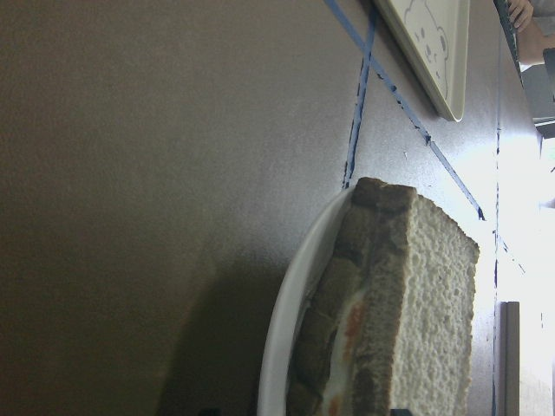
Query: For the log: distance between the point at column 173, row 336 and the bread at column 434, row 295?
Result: Measured in 3D, the distance from the point at column 173, row 336 to the bread at column 434, row 295 is 11 cm.
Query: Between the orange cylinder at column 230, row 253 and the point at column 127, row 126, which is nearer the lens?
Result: There isn't an orange cylinder in this view.
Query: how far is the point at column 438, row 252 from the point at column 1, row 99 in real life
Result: Going straight from the point at column 1, row 99 to the point at column 438, row 252 covers 18 cm.
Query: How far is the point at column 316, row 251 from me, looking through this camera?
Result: Looking through the camera, the point at column 316, row 251 is about 17 cm away.
